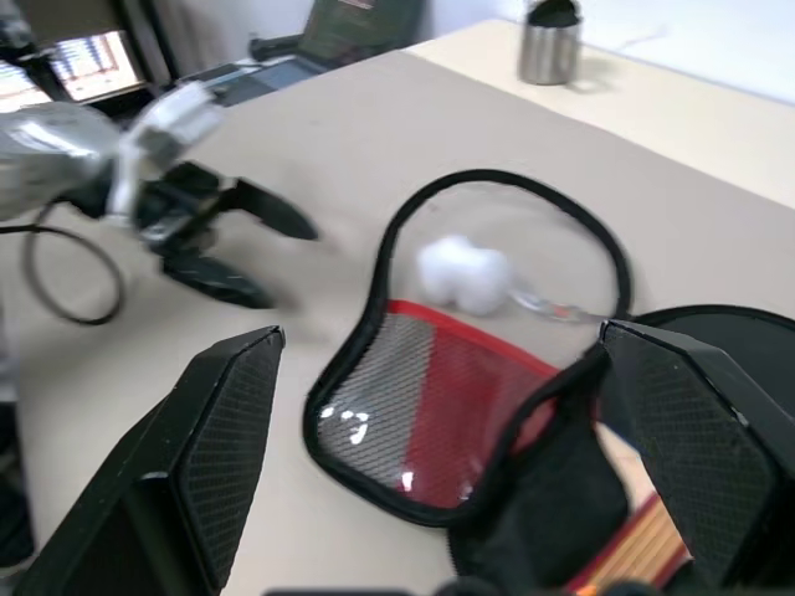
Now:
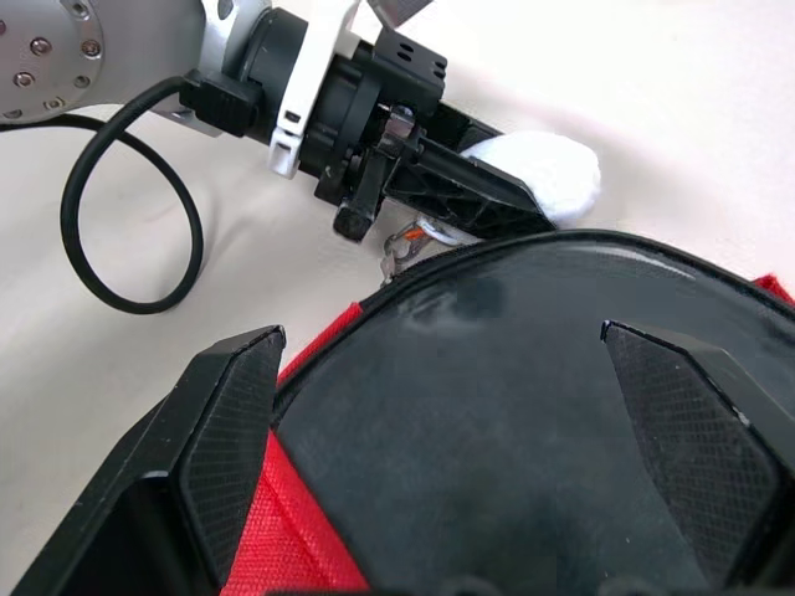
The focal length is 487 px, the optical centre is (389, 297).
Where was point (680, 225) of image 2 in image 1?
[500, 311]
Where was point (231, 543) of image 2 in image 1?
on the gripper
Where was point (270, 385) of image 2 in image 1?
on the gripper
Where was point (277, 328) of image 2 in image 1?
on the gripper
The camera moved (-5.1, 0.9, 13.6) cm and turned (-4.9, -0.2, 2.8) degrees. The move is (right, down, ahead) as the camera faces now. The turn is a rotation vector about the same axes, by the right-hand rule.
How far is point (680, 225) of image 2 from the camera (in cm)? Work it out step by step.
In image 1: (500, 311)
Lens distortion: small
Without the rotation = (500, 311) rotated by (4.9, 0.2, -2.8) degrees = (502, 264)
Shift in x = 502 − 680 = -178 px
Pixels from centre = 502 − 389 = 113 px
Depth = (focal length × move right − pixels from centre × move ahead) / shift = (487 × (-5.1) − 113 × 13.6) / (-178) = (-2483.7 − 1536.8) / (-178) = -4020.5 / (-178) = 22.6 cm
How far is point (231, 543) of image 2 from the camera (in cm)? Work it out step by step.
In image 1: it moves with the camera, so can't triangulate
Depth by eye ≈ 7.2 cm
